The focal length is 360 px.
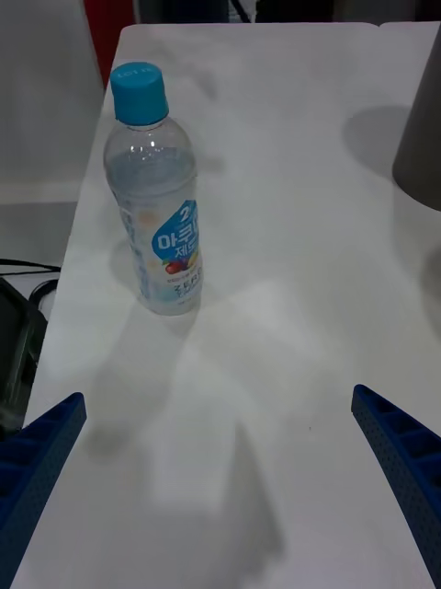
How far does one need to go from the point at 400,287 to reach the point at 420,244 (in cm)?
7.9

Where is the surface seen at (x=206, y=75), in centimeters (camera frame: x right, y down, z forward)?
(-2.0, -41.4, 67.0)

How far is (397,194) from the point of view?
0.480 m

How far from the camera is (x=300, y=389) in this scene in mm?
314

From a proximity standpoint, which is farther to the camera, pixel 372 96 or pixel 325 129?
pixel 372 96

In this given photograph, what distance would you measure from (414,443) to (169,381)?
9.14 inches

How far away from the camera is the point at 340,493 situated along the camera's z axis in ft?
0.874

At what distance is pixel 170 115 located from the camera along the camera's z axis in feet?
1.915

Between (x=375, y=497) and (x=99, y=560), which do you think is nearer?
(x=99, y=560)

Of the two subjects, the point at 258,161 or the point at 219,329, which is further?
the point at 258,161

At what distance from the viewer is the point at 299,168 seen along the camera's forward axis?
1.663 feet

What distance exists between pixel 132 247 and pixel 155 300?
0.065m

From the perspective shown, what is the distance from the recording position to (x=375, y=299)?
14.82 inches

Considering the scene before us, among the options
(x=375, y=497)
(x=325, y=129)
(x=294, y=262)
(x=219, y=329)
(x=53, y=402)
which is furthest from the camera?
(x=325, y=129)

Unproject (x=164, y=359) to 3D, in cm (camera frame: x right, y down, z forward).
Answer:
(-4.7, 5.6, 32.7)

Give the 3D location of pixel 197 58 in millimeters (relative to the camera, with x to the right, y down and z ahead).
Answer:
(-37, -476, 713)

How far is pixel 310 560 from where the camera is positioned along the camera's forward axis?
0.241m

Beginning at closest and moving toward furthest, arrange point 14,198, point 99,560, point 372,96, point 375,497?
point 99,560 < point 375,497 < point 372,96 < point 14,198

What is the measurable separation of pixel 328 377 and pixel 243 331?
0.088m

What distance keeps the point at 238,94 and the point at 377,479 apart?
24.26 inches

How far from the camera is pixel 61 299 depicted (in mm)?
365

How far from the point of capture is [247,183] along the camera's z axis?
483 mm

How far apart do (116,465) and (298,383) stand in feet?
0.535
